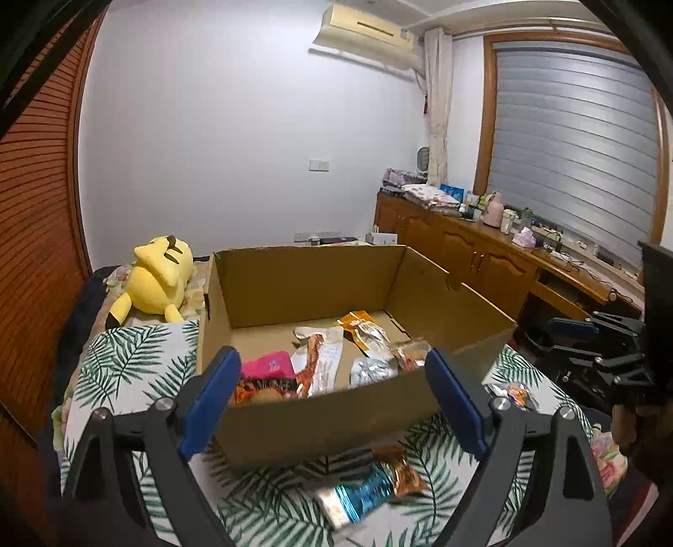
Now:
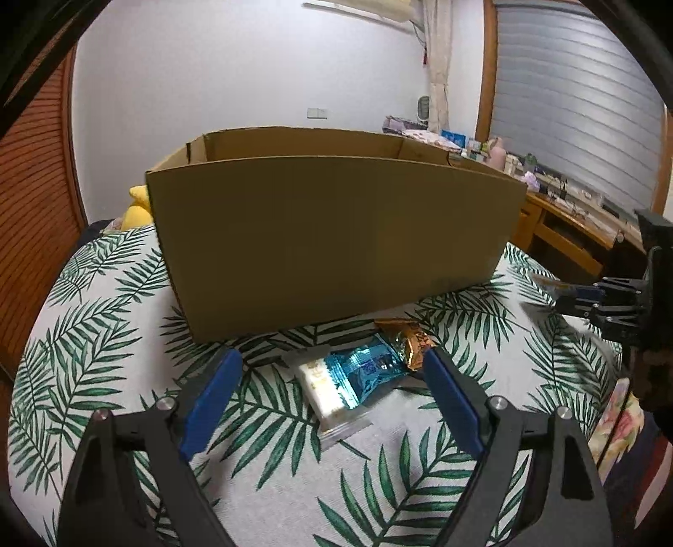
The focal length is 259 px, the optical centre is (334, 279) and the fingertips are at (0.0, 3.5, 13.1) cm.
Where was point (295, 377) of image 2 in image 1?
[314, 498]
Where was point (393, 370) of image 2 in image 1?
[383, 495]
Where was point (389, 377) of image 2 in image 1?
[381, 499]
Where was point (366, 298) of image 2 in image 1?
[367, 431]
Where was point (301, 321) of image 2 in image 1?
[316, 456]
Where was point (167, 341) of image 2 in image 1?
[209, 466]
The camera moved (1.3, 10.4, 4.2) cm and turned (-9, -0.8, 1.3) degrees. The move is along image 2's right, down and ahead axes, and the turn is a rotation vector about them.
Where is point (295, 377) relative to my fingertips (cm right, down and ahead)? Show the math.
Match in image 1: (314, 498)
Lens distortion: too large to triangulate
Estimated depth: about 15.4 cm
Right of the camera: about -2.5 cm
Down from the camera: about 6.2 cm
Offset = (right, down, depth) - fingertips = (-2.5, 6.2, 15.4) - (0.0, 3.5, 13.1) = (-2.5, 2.7, 2.3) cm
Between the fingers? no
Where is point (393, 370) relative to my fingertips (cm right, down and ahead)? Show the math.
Match in image 1: (383, 495)
Lens distortion: too large to triangulate
Estimated depth: about 14.8 cm
Right of the camera: about 3.6 cm
Down from the camera: about 5.5 cm
Offset = (right, down, depth) - fingertips = (3.6, 5.5, 14.8) - (0.0, 3.5, 13.1) = (3.6, 2.0, 1.7) cm
Between the fingers? no
